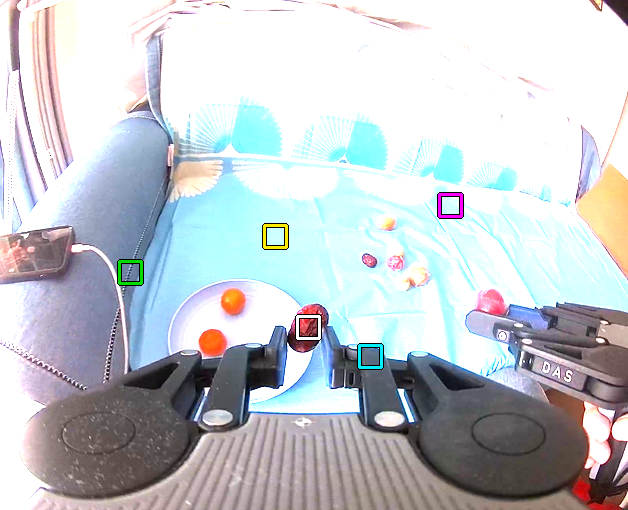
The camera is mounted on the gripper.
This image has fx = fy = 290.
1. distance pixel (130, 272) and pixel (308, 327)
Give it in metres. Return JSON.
{"estimate_m": 0.385}
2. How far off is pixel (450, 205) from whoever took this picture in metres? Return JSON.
{"estimate_m": 0.764}
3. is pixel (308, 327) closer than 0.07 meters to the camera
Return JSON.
{"estimate": false}
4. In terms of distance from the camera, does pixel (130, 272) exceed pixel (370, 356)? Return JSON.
{"estimate": true}
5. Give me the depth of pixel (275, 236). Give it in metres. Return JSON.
{"estimate_m": 0.577}
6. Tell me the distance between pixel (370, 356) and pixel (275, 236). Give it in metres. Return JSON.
{"estimate_m": 0.495}
